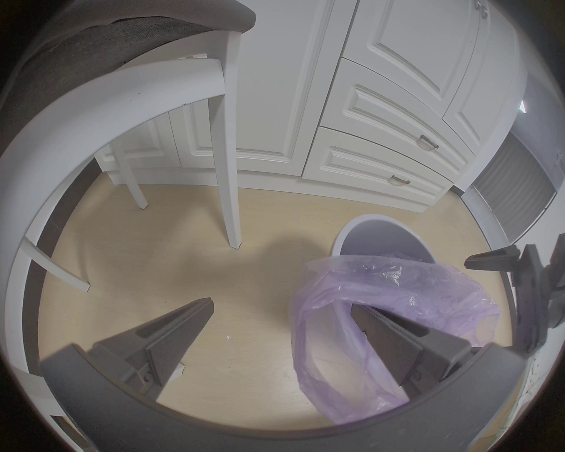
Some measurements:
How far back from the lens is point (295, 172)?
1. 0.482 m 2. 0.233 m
1. 0.482 m
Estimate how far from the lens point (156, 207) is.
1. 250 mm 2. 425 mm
2. 425 mm
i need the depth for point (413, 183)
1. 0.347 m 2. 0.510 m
2. 0.510 m
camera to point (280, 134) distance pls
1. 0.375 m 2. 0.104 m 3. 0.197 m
1. 0.375 m
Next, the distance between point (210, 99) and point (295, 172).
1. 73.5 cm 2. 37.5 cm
2. 37.5 cm
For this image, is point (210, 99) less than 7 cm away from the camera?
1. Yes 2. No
2. No
